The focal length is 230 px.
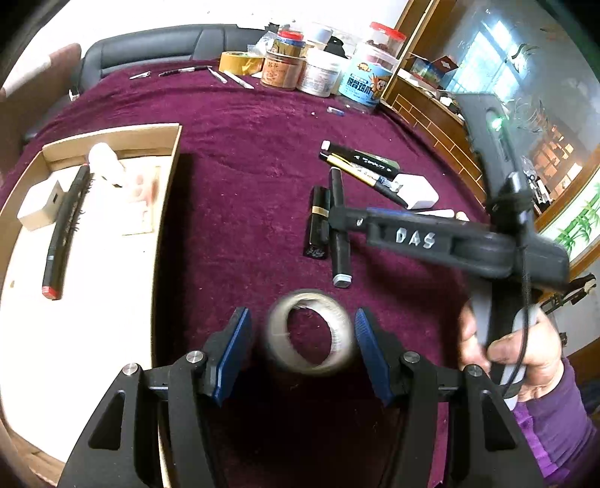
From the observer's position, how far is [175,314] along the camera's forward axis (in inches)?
5.03

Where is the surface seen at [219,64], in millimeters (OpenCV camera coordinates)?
(-215, -498, 421)

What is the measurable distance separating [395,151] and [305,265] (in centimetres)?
32.3

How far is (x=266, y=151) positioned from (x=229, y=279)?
0.545 ft

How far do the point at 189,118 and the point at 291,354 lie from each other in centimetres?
30.8

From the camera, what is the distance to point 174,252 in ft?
0.490

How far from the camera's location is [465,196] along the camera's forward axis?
0.363 m

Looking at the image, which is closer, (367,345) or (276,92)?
(367,345)

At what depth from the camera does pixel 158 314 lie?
123 mm

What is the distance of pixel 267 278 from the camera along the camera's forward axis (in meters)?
0.162

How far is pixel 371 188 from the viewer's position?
267mm

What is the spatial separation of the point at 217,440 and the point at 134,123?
0.360 meters

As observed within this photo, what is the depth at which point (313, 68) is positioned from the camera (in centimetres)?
36.2

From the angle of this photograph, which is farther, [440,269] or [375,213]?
[440,269]

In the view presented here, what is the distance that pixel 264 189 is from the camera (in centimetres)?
21.1

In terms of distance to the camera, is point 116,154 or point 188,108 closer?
point 116,154

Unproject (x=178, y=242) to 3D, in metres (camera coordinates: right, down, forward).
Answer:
(-0.092, -0.009, 0.154)

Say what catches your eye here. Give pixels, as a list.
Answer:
- white block [39,205]
- black marker [62,229]
